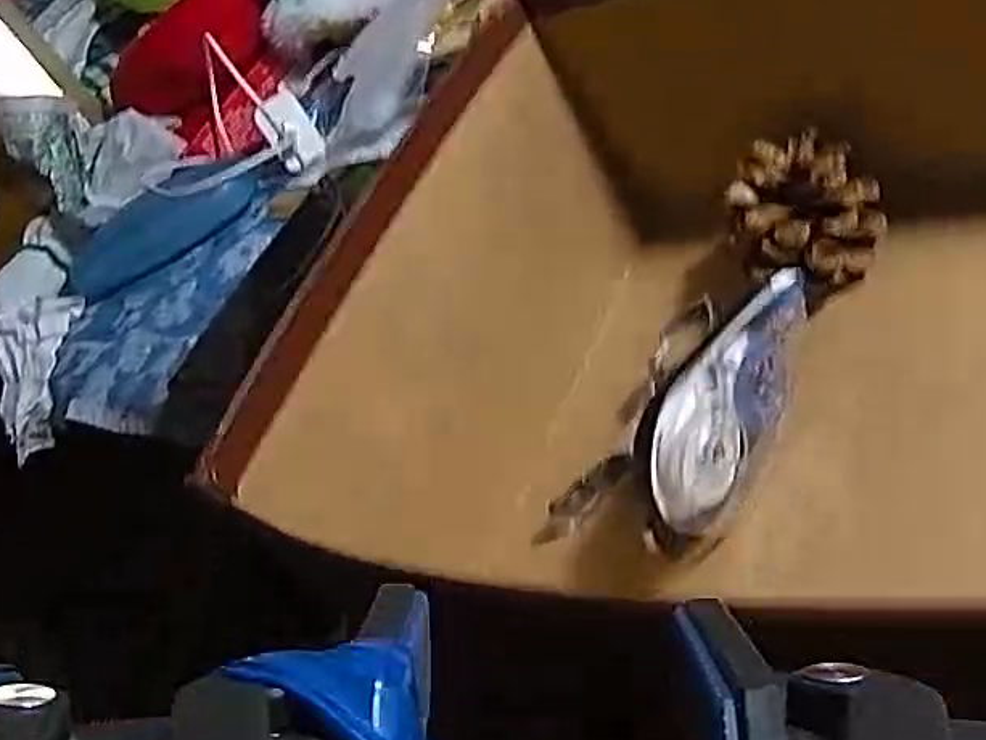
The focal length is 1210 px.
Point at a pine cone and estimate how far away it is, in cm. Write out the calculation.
Position in the image: (793, 201)
Opposite edges: (789, 138), (821, 294)
Size in pixels = sqrt((821 - 789)^2 + (294 - 138)^2) = 159 px
Real size: about 4.9 cm
Depth = focal length * real size / size in pixels = 1210 * 4.9 / 159 = 37.3 cm
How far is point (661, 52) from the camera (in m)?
0.377
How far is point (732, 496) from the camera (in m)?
0.325
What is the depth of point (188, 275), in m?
0.675
